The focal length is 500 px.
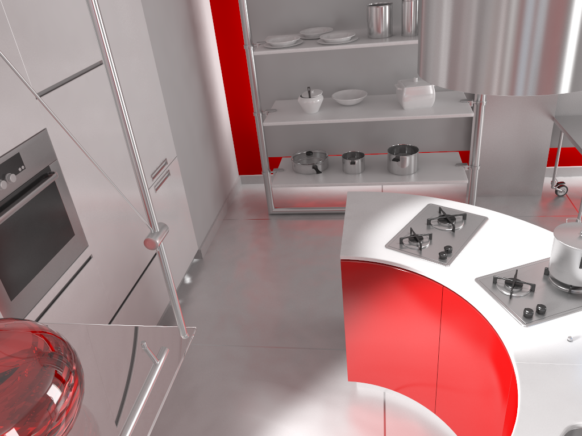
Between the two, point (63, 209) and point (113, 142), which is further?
point (113, 142)

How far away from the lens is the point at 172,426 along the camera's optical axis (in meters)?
2.57

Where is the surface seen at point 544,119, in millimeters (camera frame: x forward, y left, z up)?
(3878, -1948, 759)

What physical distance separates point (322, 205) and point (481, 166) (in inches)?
53.6

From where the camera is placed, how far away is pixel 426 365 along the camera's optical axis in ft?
7.48

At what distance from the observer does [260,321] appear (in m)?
3.20

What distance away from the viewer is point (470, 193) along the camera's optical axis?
3.99 metres

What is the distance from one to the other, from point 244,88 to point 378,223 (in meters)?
2.55

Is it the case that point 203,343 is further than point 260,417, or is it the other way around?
point 203,343

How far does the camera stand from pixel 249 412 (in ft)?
8.54

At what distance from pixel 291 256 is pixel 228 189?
3.71 feet

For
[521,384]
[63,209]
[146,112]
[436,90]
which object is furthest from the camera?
[436,90]

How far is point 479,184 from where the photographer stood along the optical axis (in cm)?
423

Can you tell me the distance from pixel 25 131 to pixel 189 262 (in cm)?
183

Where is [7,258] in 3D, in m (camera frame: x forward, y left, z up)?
(1.89, 1.06, -0.15)

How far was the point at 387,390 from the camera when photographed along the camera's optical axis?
261 cm

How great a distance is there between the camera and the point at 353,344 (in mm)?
2458

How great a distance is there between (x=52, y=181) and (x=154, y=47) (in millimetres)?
1392

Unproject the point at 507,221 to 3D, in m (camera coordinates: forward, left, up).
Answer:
(2.30, -0.99, -0.02)

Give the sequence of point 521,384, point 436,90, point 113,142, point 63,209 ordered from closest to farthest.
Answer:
1. point 521,384
2. point 63,209
3. point 113,142
4. point 436,90

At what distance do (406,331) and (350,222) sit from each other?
0.57 meters

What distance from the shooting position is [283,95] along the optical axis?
164 inches

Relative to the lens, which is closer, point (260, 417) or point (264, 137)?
point (260, 417)
